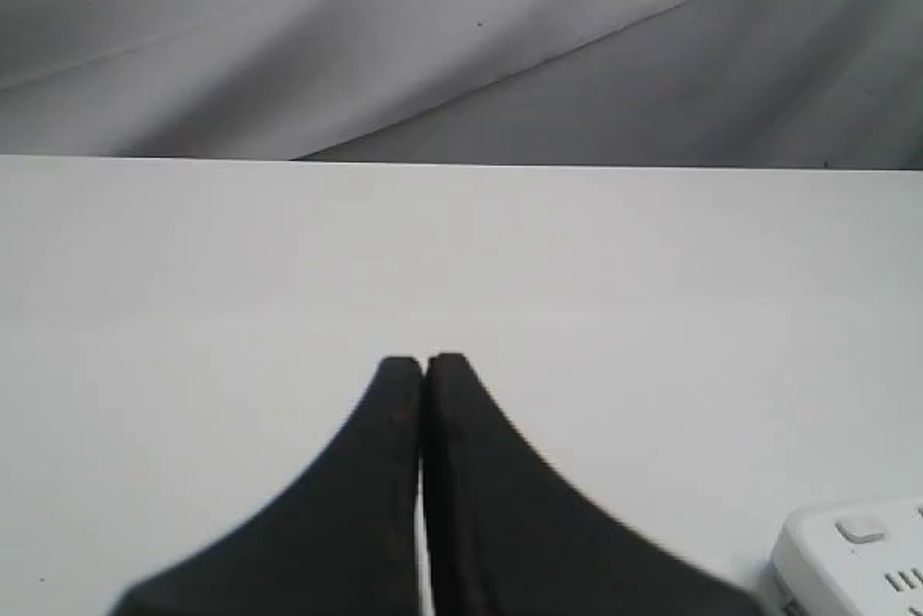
how far the power strip seen at <859, 573> from gripper fingers
Report lengths in cm. Format: JSON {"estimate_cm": 25.3}
